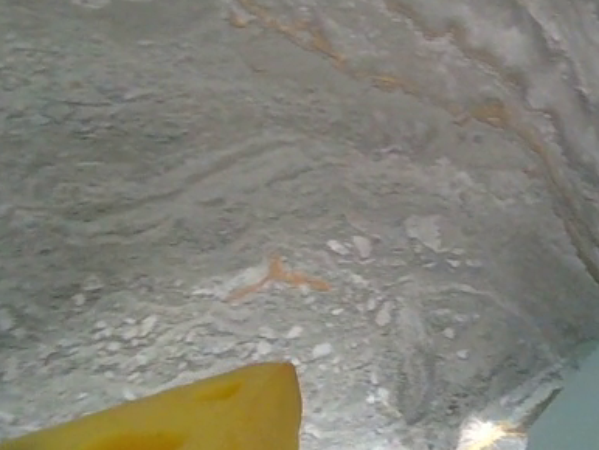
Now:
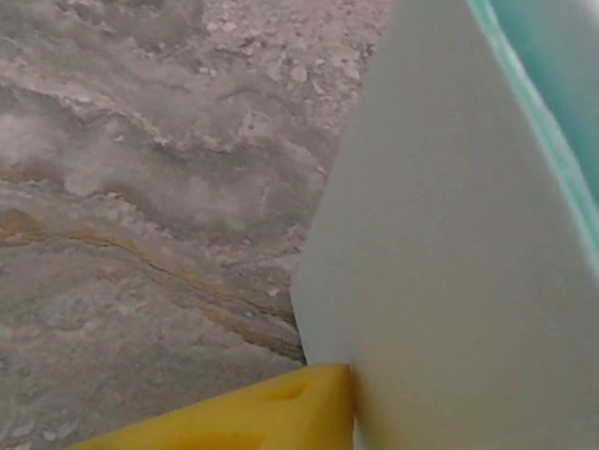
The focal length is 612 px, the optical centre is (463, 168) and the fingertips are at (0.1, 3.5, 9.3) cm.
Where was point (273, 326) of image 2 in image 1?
[593, 253]
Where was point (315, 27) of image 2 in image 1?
out of view
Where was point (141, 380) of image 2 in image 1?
[521, 252]
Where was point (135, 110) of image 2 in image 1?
[578, 61]
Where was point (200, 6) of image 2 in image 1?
out of view
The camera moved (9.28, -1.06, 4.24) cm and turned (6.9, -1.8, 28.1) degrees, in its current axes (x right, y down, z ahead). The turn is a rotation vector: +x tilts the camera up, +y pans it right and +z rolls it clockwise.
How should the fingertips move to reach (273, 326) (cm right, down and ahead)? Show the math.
Same point in image 1: (593, 253)
Lens distortion: small
Without the rotation = (593, 253) rotated by (-6.9, 1.8, -28.1) degrees = (658, 249)
Shift in x = 658 - 273 = 385 px
Pixels from centre = 658 - 463 = 195 px
Depth = (focal length · move right - pixels from centre · move ahead) / shift = (612 · 9.28 - 195 · 4.24) / 385 = (5679.36 - 826.8) / 385 = 4852.56 / 385 = 12.6 cm
Right of the camera = (x - centre x) · depth / focal length = (273 - 463) · 12.6 / 612 = -3.9 cm
Down from the camera = (y - centre y) · depth / focal length = (326 - 168) · 12.6 / 612 = 3.3 cm
Offset = (right, down, depth) - fingertips = (-3.9, 3.3, 12.6) - (0.1, 3.5, 9.3) = (-4.0, -0.2, 3.3) cm
Is that point where the fingertips would close? no
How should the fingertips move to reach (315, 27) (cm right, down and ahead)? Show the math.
Same point in image 1: out of view, so can't triangulate
Depth ≈ 15.1 cm
Right of the camera = (x - centre x) · depth / focal length = (315 - 463) · 15.1 / 612 = -3.7 cm
Down from the camera = (y - centre y) · depth / focal length = (27 - 168) · 15.1 / 612 = -3.5 cm
Offset = (right, down, depth) - fingertips = (-3.7, -3.5, 15.1) - (0.1, 3.5, 9.3) = (-3.8, -7.0, 5.8) cm
Is that point where the fingertips would close? no
